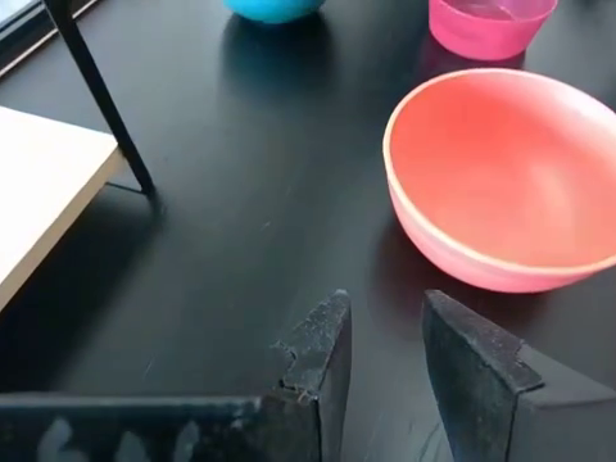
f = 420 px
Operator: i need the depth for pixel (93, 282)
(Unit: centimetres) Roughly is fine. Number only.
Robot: 28
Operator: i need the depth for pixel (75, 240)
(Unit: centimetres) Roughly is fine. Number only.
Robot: 30
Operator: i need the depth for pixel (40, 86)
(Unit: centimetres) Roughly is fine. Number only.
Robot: 39
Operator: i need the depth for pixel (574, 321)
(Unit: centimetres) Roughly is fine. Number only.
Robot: 24
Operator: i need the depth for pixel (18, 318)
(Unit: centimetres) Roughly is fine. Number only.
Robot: 27
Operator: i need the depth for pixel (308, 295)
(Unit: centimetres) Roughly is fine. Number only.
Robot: 26
